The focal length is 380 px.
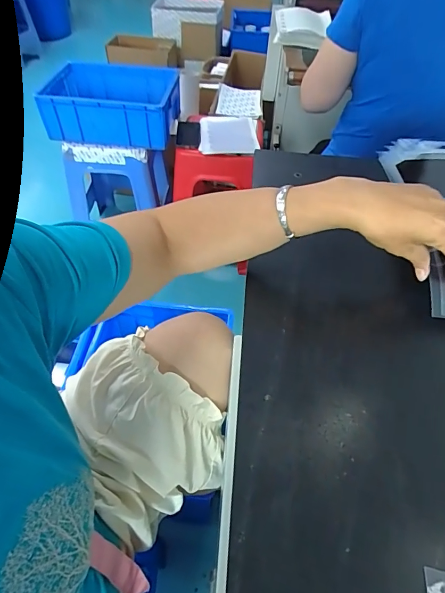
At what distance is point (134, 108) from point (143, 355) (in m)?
0.900

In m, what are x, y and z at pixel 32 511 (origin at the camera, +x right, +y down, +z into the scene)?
(-0.145, 0.164, 0.293)

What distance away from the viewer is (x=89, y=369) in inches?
20.19

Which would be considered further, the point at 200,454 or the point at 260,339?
the point at 200,454

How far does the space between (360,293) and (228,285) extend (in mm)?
1048

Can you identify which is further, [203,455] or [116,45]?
[116,45]

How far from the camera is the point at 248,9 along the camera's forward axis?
2327 mm

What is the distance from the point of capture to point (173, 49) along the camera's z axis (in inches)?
90.23

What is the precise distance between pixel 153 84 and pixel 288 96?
0.451 meters

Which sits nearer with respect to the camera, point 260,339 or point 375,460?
point 375,460

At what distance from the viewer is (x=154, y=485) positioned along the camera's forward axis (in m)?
0.457

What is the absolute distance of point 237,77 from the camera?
6.136 feet

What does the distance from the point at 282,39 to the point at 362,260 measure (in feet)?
3.419

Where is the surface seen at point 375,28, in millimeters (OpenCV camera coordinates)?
(294, -515, 737)

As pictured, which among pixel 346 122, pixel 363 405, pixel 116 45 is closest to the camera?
pixel 363 405

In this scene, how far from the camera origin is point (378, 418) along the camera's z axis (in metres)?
0.345

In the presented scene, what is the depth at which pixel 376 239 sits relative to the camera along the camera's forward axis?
0.383 m

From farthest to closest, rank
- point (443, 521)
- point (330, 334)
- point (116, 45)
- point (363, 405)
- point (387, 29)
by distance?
point (116, 45) > point (387, 29) > point (330, 334) > point (363, 405) > point (443, 521)

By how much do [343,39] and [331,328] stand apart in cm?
68.1

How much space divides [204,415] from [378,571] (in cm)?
25.7

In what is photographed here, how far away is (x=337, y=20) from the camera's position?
0.774 m

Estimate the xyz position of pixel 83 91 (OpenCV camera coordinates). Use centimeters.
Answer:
(-47.1, -69.7, 130.3)

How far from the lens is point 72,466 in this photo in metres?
0.339
